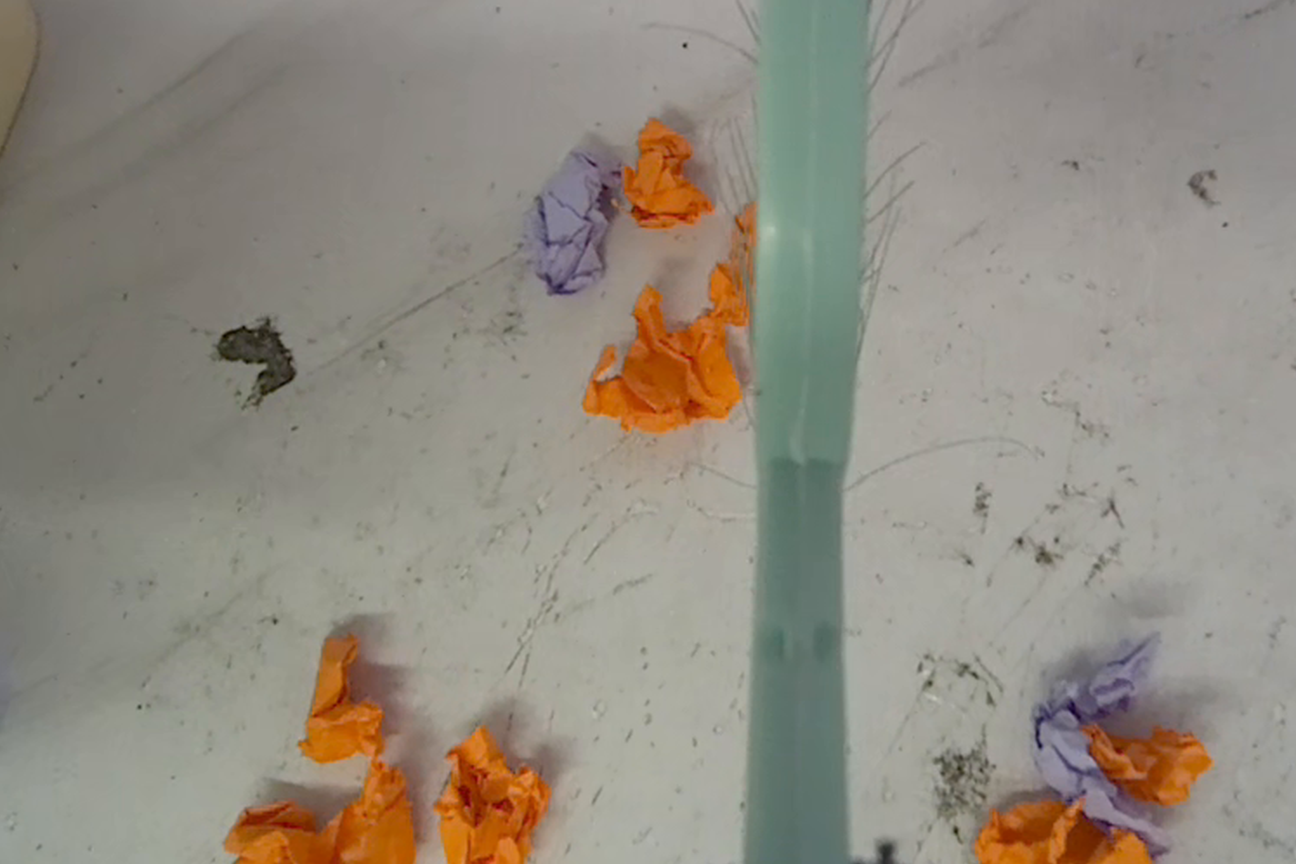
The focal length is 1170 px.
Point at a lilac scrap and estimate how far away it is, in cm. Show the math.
Location: (576, 207)
Edge pixels: (557, 294), (581, 149)
Span in pixels = sqrt((581 - 557)^2 + (294 - 149)^2) = 147 px
Physical span ≈ 4.3 cm
Depth = focal length * physical span / span in pixels = 1170 * 4.3 / 147 = 34.2 cm
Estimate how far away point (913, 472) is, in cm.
33.1
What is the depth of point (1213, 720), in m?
0.296
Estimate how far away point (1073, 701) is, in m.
0.292
